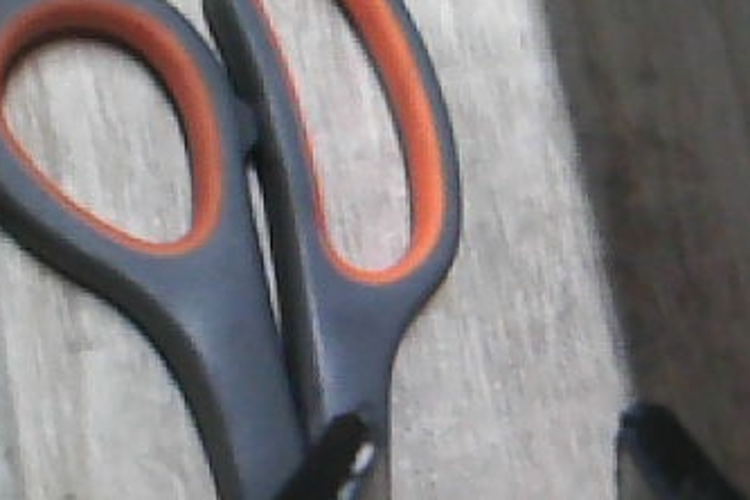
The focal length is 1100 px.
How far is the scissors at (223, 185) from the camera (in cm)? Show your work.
Real size ≈ 7.0 cm
Opposite edges: (84, 284), (423, 46)
Size in the image = √((423 - 84)² + (284 - 46)²) = 414 px
Depth = focal length · real size / size in the image = 1100 · 7.0 / 414 = 18.6 cm
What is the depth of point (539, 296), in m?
0.208
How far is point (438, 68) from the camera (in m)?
0.212
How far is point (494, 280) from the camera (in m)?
0.204
